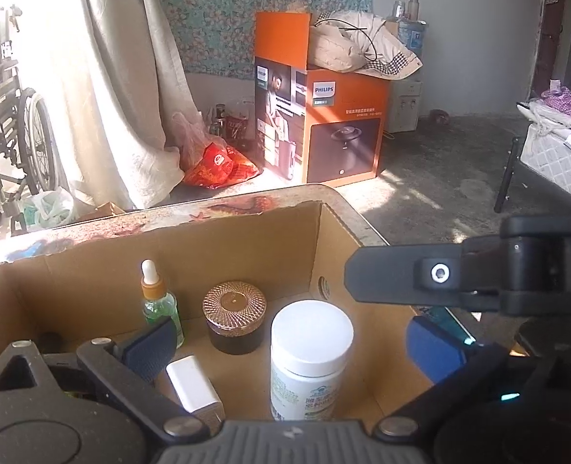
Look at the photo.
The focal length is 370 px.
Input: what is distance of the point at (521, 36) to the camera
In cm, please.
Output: The depth of the point at (521, 36) is 246.8 cm.
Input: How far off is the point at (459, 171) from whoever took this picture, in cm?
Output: Along the camera's viewing axis, the point at (459, 171) is 181.9 cm out.
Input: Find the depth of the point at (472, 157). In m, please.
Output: Along the camera's viewing axis, the point at (472, 157) is 2.001 m out.
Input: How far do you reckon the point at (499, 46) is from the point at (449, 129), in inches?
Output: In the real scene, the point at (499, 46) and the point at (449, 129) are separated by 41.8 in, point to point.
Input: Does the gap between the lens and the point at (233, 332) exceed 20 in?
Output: No
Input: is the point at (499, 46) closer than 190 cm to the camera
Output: No
